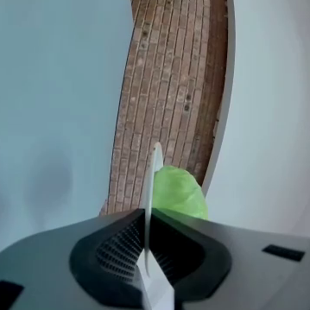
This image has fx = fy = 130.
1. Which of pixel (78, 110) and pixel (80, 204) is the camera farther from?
Pixel (80, 204)
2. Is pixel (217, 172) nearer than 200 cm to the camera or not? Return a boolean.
True
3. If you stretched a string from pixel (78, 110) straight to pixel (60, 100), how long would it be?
8.7 cm
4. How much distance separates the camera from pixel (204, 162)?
90.8 cm
